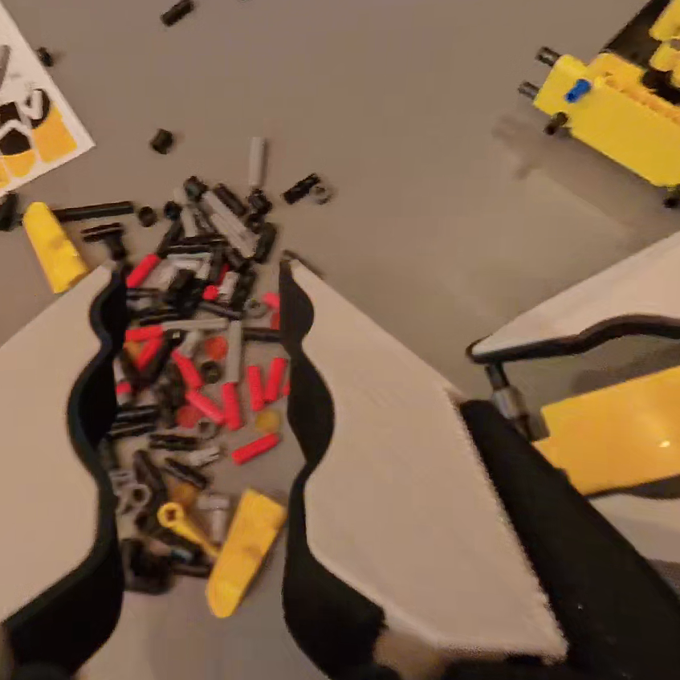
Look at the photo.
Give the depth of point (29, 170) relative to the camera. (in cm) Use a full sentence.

The z-distance from the camera to point (29, 170) is 25cm.

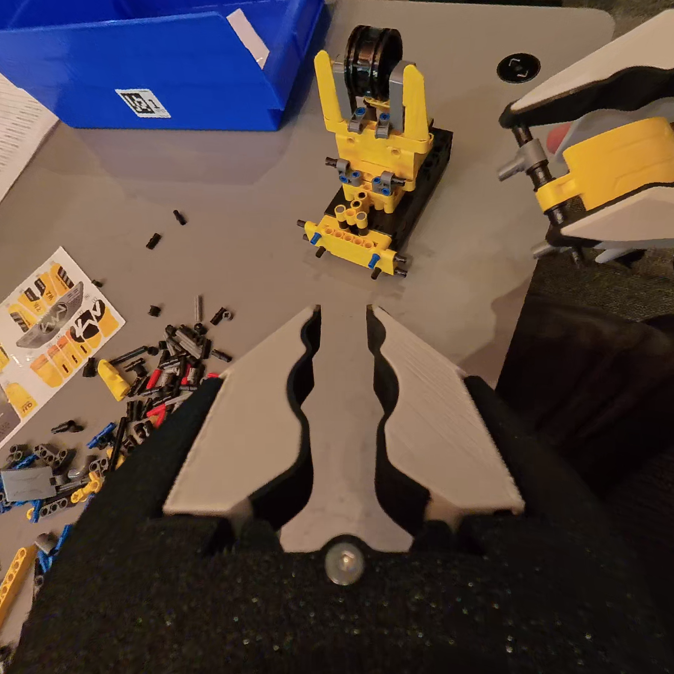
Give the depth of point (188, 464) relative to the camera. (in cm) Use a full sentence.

The z-distance from the camera to point (188, 464) is 7cm.

